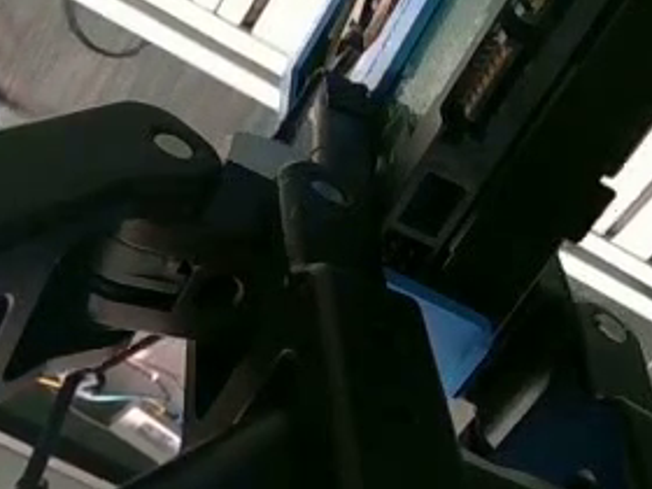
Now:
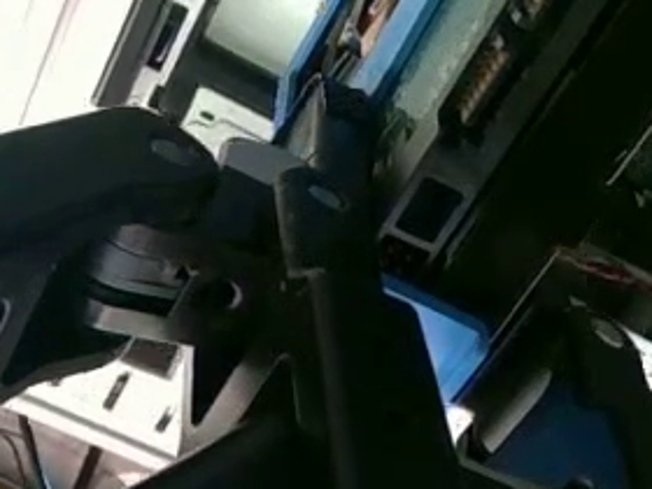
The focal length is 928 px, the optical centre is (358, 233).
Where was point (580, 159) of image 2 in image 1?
moved
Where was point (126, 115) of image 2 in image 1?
on the gripper
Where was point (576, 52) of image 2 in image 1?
moved
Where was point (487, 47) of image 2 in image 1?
moved
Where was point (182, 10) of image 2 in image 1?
out of view
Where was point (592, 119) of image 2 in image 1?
moved
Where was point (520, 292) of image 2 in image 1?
moved
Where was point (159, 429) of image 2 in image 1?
hidden
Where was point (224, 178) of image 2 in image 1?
on the gripper
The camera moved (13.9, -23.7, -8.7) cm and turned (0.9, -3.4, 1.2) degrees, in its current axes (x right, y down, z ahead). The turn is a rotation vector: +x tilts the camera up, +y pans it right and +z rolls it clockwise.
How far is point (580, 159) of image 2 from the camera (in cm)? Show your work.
In image 1: it moved, so can't triangulate
Depth: about 12.3 cm
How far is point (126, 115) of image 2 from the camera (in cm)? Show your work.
In image 1: it moves with the camera, so can't triangulate
Depth: about 11.1 cm
